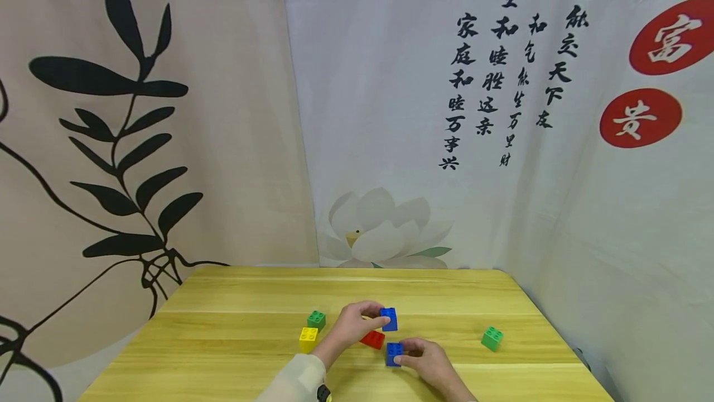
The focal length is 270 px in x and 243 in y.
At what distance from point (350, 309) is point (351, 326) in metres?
0.038

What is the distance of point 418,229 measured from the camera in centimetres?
78.9

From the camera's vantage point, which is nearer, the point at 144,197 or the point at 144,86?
the point at 144,86

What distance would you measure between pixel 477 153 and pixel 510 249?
1.209 feet

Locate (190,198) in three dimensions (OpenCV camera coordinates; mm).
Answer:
(-458, -8, 713)

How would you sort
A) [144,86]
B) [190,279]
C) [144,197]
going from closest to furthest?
1. [144,86]
2. [144,197]
3. [190,279]

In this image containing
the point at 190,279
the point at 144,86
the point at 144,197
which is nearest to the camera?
the point at 144,86

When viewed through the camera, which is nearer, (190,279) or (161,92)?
(161,92)

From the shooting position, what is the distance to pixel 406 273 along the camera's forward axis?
0.830m

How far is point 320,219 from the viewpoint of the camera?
2.502 feet

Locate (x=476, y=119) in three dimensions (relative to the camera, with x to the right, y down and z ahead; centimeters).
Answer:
(27.1, -21.5, 63.3)

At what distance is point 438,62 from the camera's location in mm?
577

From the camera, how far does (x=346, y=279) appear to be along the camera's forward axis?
0.793m

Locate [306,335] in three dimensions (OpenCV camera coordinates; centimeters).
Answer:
(-11.2, 29.7, 53.4)

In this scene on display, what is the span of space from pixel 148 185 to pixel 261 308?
428 millimetres

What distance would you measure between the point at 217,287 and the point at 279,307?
200 millimetres

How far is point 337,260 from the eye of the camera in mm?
842

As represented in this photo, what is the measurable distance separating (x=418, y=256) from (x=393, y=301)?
0.630 ft

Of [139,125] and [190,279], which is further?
[190,279]

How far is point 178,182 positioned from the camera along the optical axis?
26.94 inches

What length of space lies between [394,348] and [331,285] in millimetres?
272

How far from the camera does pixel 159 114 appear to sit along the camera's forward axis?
590 mm

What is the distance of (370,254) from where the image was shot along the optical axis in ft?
2.732
